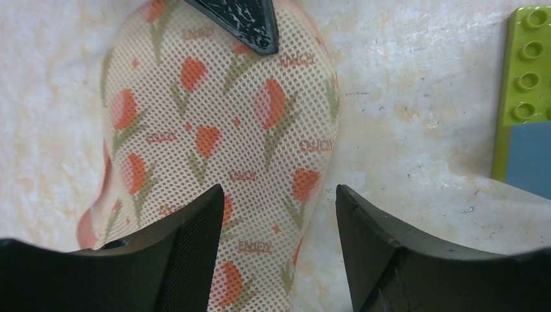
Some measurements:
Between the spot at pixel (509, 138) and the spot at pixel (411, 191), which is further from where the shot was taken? the spot at pixel (411, 191)
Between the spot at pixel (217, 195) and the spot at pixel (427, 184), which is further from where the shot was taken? the spot at pixel (427, 184)
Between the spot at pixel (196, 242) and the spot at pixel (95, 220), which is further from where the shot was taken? the spot at pixel (95, 220)
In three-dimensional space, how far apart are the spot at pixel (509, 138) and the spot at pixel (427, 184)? 5.0 cm
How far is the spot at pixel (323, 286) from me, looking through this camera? 20.6 cm
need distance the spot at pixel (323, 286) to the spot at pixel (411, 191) 9.4 cm
